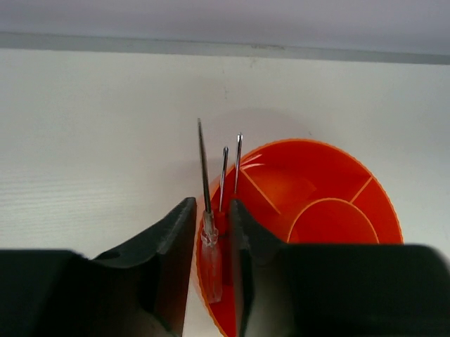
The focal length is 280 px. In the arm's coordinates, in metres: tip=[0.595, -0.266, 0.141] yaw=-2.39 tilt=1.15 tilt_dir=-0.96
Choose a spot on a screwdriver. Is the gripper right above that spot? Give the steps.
Screwdriver: at (211, 256)
Going straight down, the gripper lands at: (208, 205)
Gap right in the image ≈ 0.002 m
Gap up in the image ≈ -0.028 m
Image right, in the arm's axes = (cos(yaw), sin(yaw)) = (cos(-2.39), sin(-2.39)) = (-0.731, -0.683)
Image up, in the arm's axes = (-sin(yaw), cos(yaw)) = (0.683, -0.731)
Move = gap right * image right + gap up * image up = 0.002 * (-0.731, -0.683) + (-0.028) * (0.683, -0.731) = (-0.021, 0.019) m
Goal = tip + move = (0.595, -0.266) + (-0.021, 0.019) = (0.574, -0.247) m
Distance to move = sqrt((-0.021)^2 + 0.019^2) = 0.028 m
Lined up (within 0.02 m)? 0.028 >= 0.02, so no
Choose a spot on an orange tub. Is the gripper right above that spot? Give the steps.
Orange tub: at (316, 180)
Going straight down, the gripper lands at: (208, 205)
Gap right in the image ≈ 0.101 m
Gap up in the image ≈ 0.029 m
Image right, in the arm's axes = (cos(yaw), sin(yaw)) = (cos(-2.39), sin(-2.39)) = (-0.731, -0.683)
Image up, in the arm's axes = (-sin(yaw), cos(yaw)) = (0.683, -0.731)
Move = gap right * image right + gap up * image up = 0.101 * (-0.731, -0.683) + 0.029 * (0.683, -0.731) = (-0.054, -0.090) m
Goal = tip + move = (0.595, -0.266) + (-0.054, -0.090) = (0.541, -0.356) m
Distance to move = sqrt((-0.054)^2 + (-0.090)^2) = 0.105 m
Lined up (within 0.02 m)? 0.105 >= 0.02, so no
